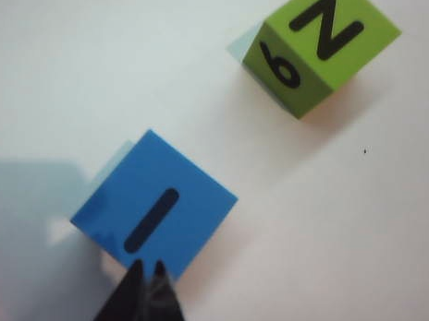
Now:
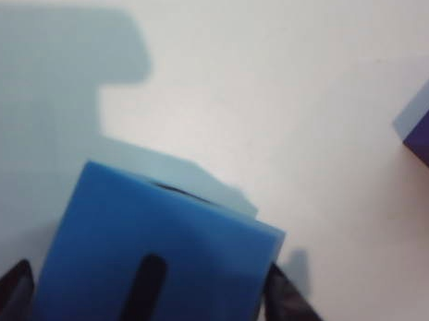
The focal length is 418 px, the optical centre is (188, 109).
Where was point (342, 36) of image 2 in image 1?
out of view
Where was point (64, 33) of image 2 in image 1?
[283, 218]
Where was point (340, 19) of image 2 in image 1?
out of view
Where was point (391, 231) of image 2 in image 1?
out of view
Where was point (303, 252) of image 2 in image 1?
out of view
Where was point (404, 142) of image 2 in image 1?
out of view
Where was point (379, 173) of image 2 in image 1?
out of view
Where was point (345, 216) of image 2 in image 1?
out of view
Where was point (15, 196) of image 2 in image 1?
out of view
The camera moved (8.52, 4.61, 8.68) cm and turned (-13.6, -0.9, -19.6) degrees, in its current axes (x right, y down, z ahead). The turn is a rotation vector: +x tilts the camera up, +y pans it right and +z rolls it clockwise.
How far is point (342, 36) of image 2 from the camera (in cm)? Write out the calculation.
Same point in image 1: out of view, so can't triangulate
Depth by eye ≈ 16.1 cm
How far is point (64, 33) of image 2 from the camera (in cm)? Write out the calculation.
Same point in image 1: (283, 218)
Lens distortion: small
Without the rotation = (283, 218) rotated by (13.6, 0.9, 19.6) degrees = (262, 144)
Parallax in x = 262 − 64 = 198 px
Pixels from centre = 262 − 188 = 74 px
Depth = (focal length × move right − pixels from centre × move ahead) ÷ parallax = (418 × 8.52 − 74 × 8.68) ÷ 198 = (3561.36 − 642.32) ÷ 198 = 2919.04 ÷ 198 = 14.7 cm
